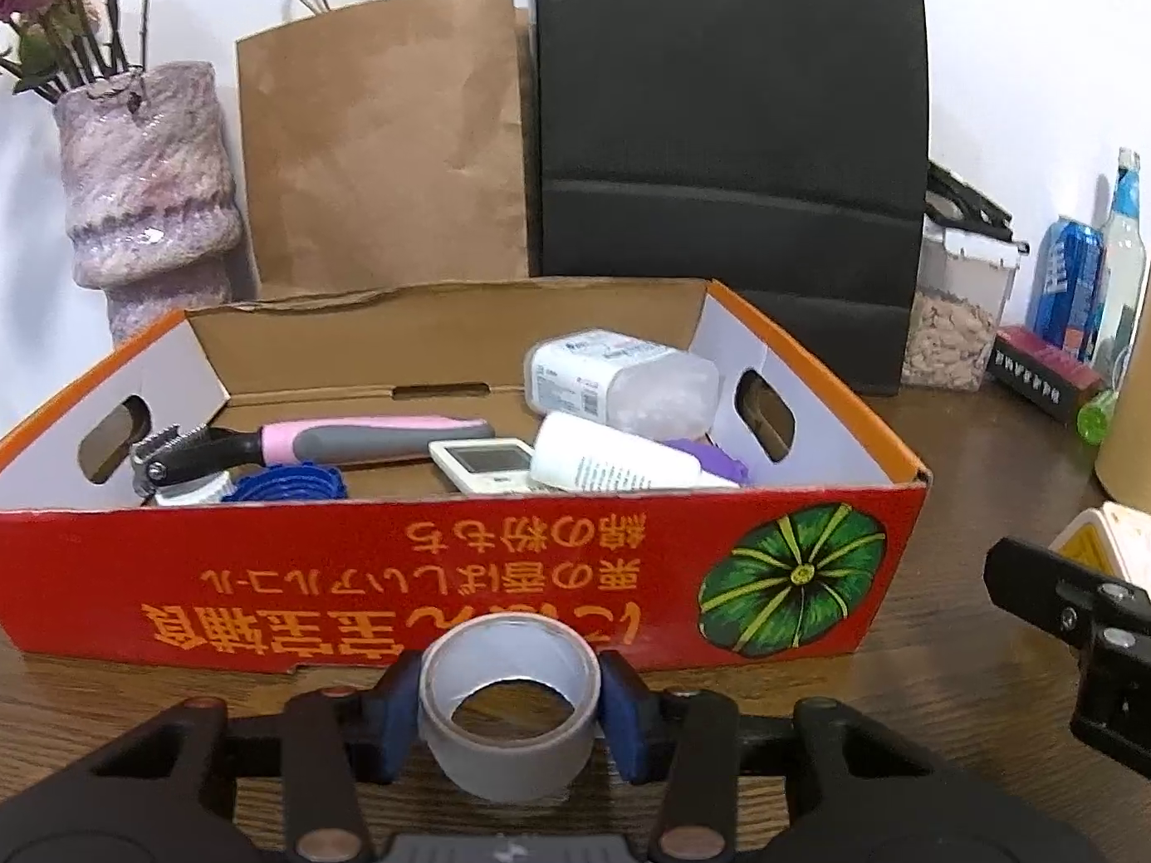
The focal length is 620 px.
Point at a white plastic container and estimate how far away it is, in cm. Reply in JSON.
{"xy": [624, 383], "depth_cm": 27.5}
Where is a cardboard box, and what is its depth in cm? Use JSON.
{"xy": [781, 566], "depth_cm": 16.1}
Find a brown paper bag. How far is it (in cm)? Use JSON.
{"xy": [380, 116], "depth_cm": 33.6}
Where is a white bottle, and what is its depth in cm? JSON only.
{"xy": [579, 454], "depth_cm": 22.1}
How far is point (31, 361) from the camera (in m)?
0.493
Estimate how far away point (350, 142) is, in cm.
34.6
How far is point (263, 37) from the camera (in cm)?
31.8
